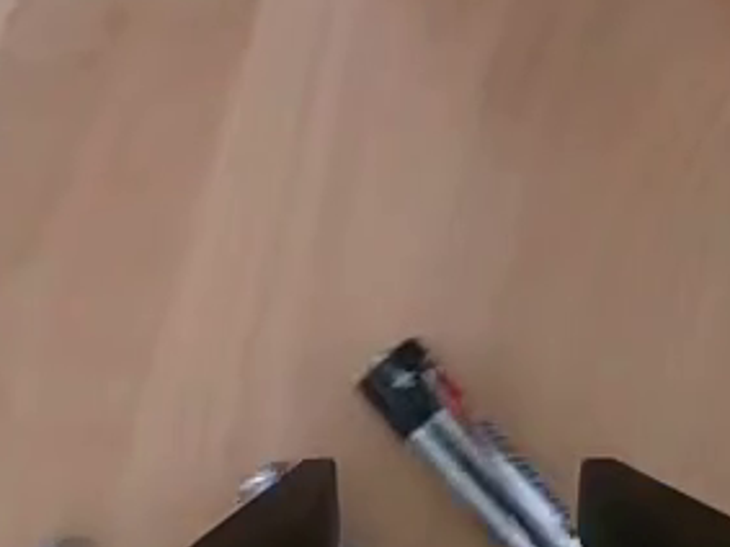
what's the real distance the point at (x=710, y=483) to the point at (x=99, y=16)
In centimetres, please. Tell me briefly.
Estimated: 14.7 centimetres.
Work out how far the point at (x=127, y=274) is from the camera's viewpoint. In centimetres, please. Tell me briefly.
16.1 centimetres or so.
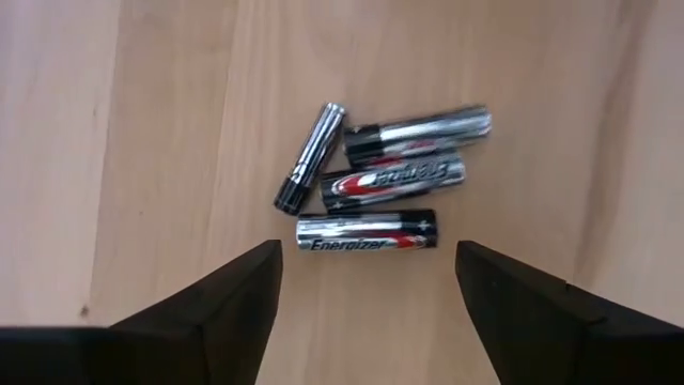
what's the real distance the point at (x=211, y=268) to the point at (x=355, y=313)
In centimetres, please. Tell me briefly.
Estimated: 6.0 centimetres.
Work out how far the point at (x=100, y=166) is from the camera's viewpoint. In centimetres, please. Tell me briefly.
14.2 centimetres or so.
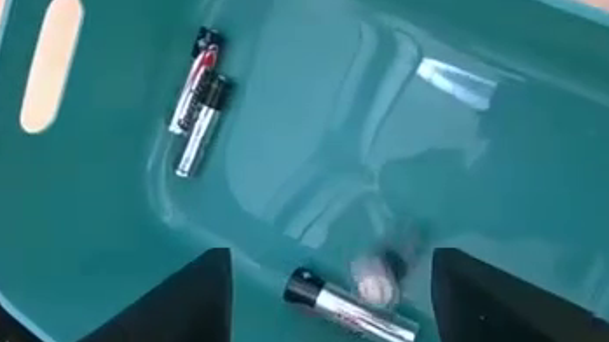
what's the real distance the point at (x=192, y=18) to the point at (x=461, y=61)
In centimetres, please. Tell me briefly.
Estimated: 10.5 centimetres.
Work out how far the point at (x=423, y=124) is from the camera's viewpoint. In centimetres, please. Tell me briefly.
20.1 centimetres or so.
